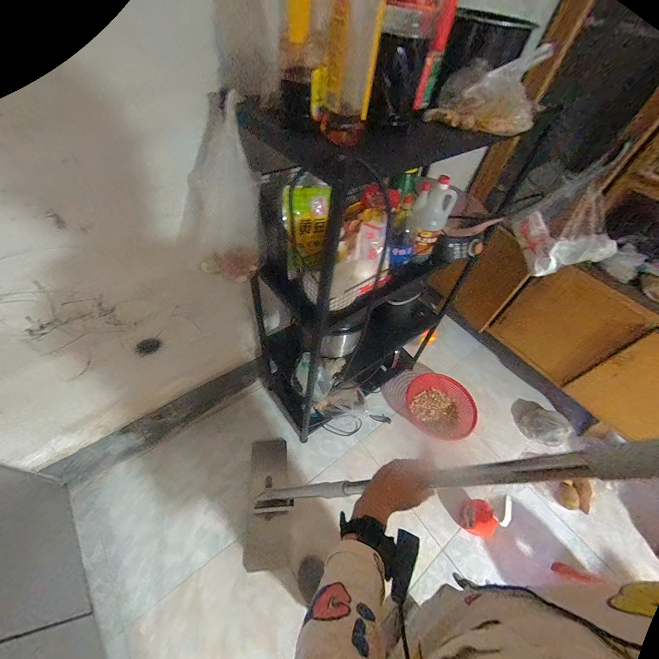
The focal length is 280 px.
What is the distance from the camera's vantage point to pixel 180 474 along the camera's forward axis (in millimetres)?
1161

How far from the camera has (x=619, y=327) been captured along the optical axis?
1108 mm

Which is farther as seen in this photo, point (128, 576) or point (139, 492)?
point (139, 492)

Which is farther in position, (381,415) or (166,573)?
(381,415)

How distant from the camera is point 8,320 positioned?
57.4cm

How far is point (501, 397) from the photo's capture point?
1526mm

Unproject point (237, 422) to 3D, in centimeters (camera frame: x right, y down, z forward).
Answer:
(-41.0, 41.6, 126.5)

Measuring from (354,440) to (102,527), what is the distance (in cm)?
99.7

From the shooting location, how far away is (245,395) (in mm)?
1293

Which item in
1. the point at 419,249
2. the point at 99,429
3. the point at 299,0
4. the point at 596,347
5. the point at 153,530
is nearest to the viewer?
the point at 299,0

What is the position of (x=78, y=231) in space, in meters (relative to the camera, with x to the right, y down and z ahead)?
(-0.492, -0.192, 0.556)

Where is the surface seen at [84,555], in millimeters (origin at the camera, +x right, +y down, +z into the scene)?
(-829, 764, 962)

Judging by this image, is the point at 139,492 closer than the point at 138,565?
No

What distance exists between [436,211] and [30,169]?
780mm

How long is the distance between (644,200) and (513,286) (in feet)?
1.505

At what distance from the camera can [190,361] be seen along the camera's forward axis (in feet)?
3.310

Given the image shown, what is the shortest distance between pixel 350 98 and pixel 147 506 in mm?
1419

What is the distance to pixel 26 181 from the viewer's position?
47.7 cm

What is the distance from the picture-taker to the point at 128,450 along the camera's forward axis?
1.111 meters

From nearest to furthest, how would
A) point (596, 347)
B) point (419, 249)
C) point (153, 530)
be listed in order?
point (419, 249) → point (153, 530) → point (596, 347)

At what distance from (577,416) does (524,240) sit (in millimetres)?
1027

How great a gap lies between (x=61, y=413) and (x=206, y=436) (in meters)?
0.535

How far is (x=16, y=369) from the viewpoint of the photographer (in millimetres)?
640
